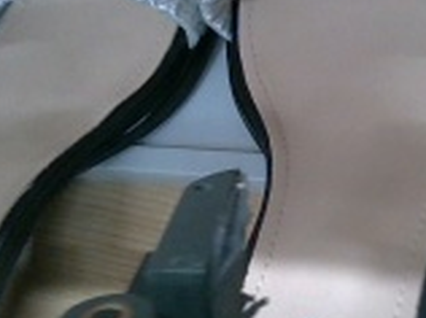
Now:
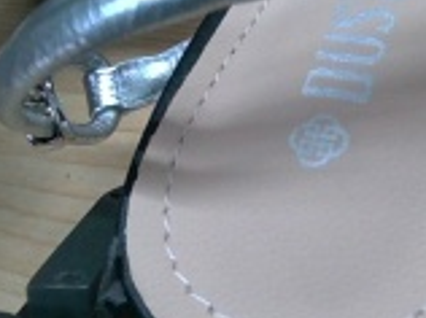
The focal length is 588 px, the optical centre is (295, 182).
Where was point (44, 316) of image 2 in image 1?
on the gripper
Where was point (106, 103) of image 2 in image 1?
out of view
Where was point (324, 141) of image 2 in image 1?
out of view
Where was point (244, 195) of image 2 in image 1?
out of view
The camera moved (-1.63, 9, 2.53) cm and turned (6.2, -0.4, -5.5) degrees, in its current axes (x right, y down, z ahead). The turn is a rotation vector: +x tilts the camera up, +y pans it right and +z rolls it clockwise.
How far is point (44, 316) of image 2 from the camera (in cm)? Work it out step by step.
Same point in image 1: it moves with the camera, so can't triangulate
Depth by eye ≈ 6.4 cm
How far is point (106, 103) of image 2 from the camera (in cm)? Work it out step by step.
Same point in image 1: out of view, so can't triangulate
Depth by eye ≈ 9.7 cm
